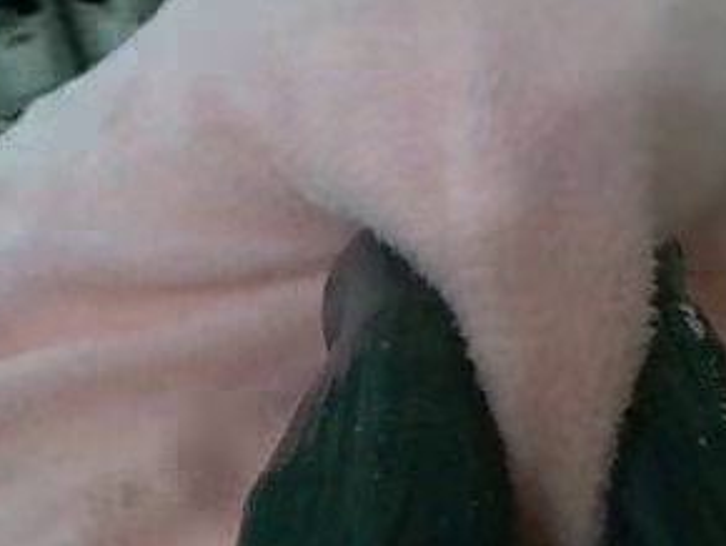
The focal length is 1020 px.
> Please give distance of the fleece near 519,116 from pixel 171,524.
2.2 in.
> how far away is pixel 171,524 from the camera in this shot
4.1 in.
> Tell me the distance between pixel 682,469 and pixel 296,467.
0.9 in.
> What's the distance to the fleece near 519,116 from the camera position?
2.9 in.
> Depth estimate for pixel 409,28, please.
3.3 in.
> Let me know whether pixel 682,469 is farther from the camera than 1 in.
Yes.
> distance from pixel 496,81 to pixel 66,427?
2.6 in.
